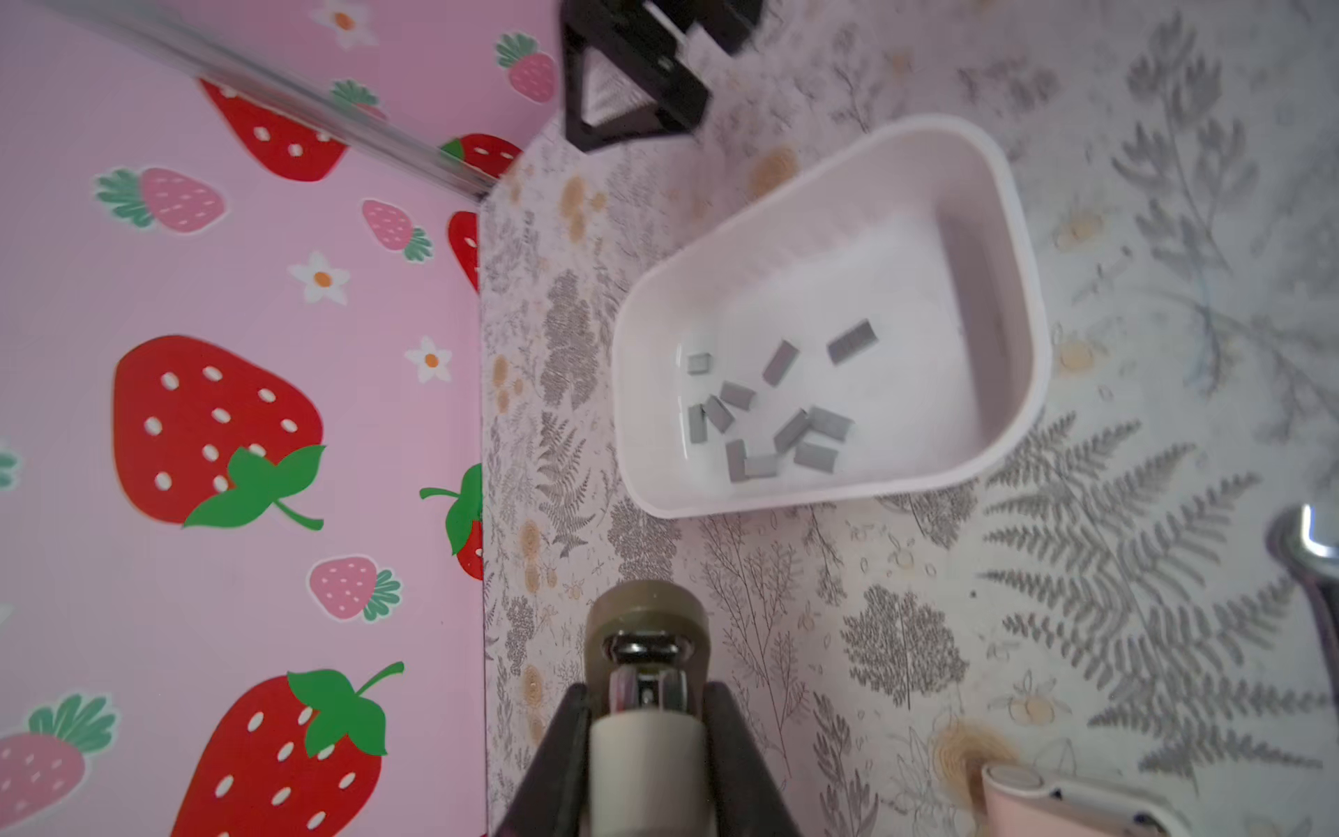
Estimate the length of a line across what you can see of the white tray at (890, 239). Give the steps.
Actual size ≈ 25.4 cm
Edges: (612, 356), (1038, 283)
Size in pixels = √((1038 - 612)² + (356 - 283)²) = 432 px
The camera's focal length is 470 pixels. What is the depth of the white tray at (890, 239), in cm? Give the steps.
Distance from the camera = focal length · actual size / size in pixels = 470 · 25.4 / 432 = 27.6 cm
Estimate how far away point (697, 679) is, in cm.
9.3
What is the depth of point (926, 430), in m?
0.261
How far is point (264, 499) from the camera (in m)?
0.501
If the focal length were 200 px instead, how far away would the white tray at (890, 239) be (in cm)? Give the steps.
Distance from the camera = focal length · actual size / size in pixels = 200 · 25.4 / 432 = 11.8 cm
